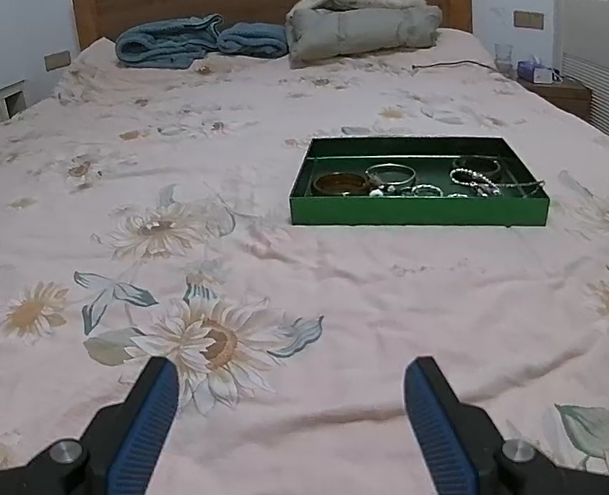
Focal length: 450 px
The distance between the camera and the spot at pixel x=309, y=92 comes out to 1114 mm.
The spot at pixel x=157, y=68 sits 1541 mm from the camera.
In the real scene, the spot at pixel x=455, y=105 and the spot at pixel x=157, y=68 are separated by 1150 mm, point to point.
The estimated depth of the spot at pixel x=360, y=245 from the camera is 456 mm.
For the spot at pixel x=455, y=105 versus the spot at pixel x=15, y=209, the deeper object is the spot at pixel x=455, y=105.
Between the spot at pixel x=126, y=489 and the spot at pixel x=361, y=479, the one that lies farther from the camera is the spot at pixel x=361, y=479.
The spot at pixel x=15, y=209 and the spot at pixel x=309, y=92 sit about 774 mm from each other.
